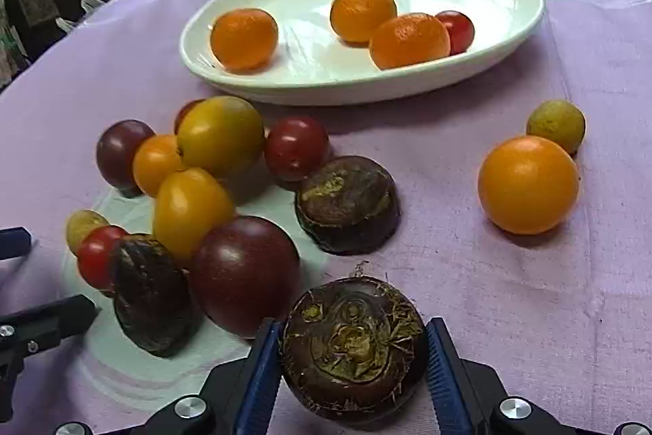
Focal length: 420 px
The side of the image the orange fruit at (527, 186) must move toward to reach the yellow fruit at (222, 134) is the left.
direction to move the small red tomato at (297, 143) to reach the orange fruit at (527, 186), left or right: right
